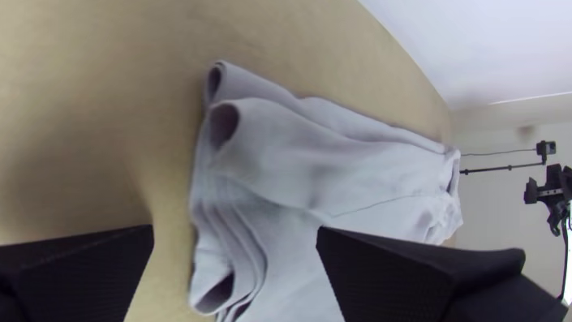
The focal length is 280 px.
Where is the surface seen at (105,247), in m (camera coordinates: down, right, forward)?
(0.024, -0.047, 0.061)

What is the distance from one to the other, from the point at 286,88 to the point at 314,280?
120 millimetres

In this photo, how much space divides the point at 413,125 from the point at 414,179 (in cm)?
13.0

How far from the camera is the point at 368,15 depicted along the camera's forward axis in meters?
0.31

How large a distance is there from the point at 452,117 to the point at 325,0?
2.705 feet

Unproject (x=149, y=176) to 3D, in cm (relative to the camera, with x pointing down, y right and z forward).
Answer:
(0.6, -5.6, 10.6)

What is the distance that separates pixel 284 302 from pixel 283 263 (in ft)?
0.09

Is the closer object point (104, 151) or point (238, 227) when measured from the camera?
point (104, 151)

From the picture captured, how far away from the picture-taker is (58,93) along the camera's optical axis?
0.252ft

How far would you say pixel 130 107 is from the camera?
0.10 m

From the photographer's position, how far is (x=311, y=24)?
0.20 metres

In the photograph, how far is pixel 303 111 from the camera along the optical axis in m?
0.17

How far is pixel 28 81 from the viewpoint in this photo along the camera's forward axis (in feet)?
0.22

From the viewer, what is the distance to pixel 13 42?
2.37 inches

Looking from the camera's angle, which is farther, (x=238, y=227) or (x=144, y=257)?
(x=238, y=227)

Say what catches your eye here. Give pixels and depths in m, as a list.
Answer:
- t-shirt [302,173]: 0.137 m

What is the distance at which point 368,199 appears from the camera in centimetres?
20.8

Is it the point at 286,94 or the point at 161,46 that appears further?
the point at 286,94
